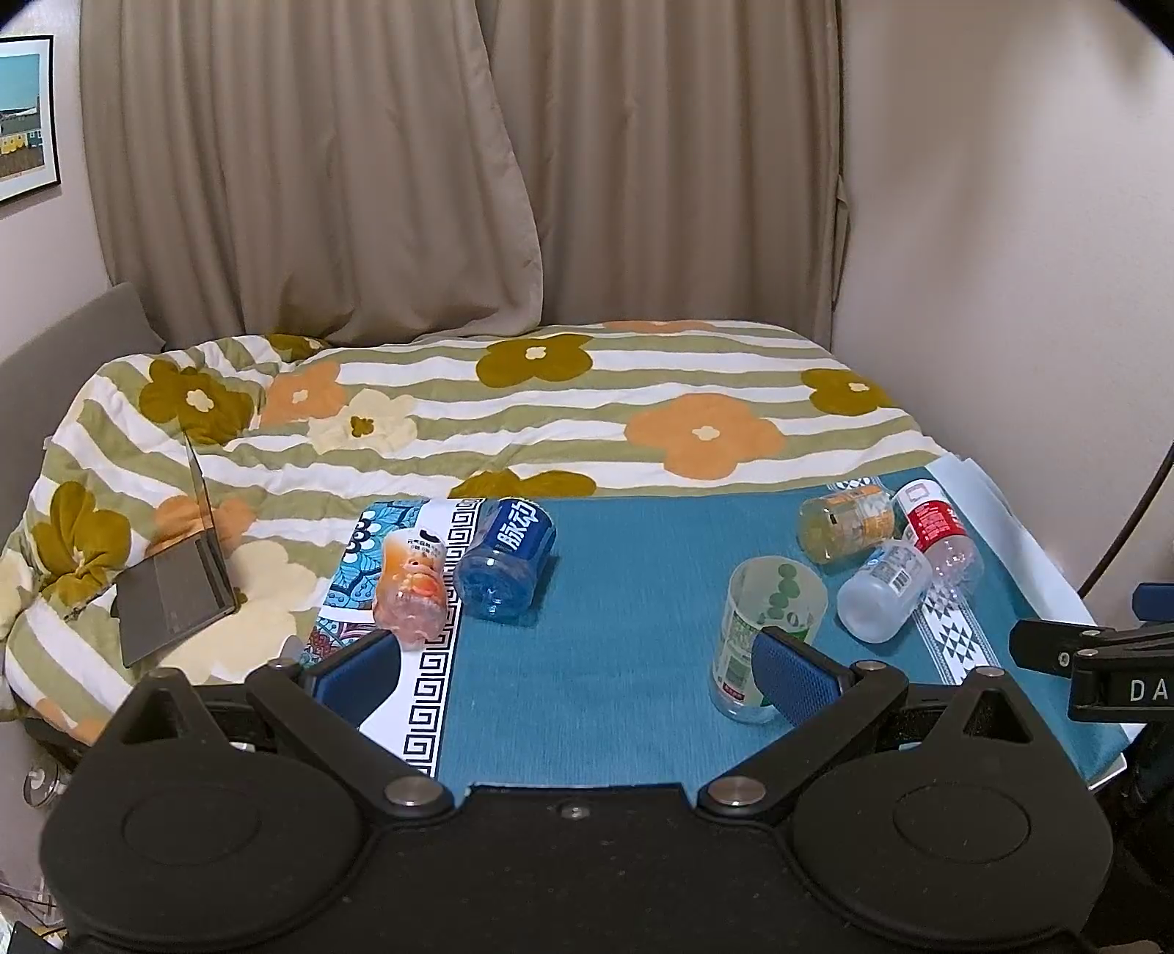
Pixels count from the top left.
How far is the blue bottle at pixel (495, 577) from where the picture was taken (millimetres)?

408 millimetres

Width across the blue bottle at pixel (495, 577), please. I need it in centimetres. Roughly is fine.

6 centimetres

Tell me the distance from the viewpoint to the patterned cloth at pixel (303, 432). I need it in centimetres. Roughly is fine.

105 centimetres

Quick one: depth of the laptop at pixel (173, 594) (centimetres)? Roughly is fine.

68 centimetres

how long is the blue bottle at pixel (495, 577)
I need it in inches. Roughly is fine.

4 inches

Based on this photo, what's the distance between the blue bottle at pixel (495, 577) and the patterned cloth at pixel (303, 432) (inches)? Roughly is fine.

34 inches

